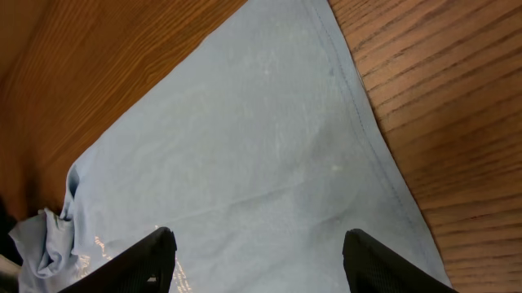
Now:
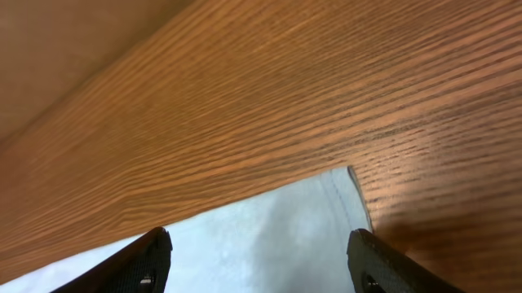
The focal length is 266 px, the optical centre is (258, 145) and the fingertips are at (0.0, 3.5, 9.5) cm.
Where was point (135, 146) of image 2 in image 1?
[136, 15]
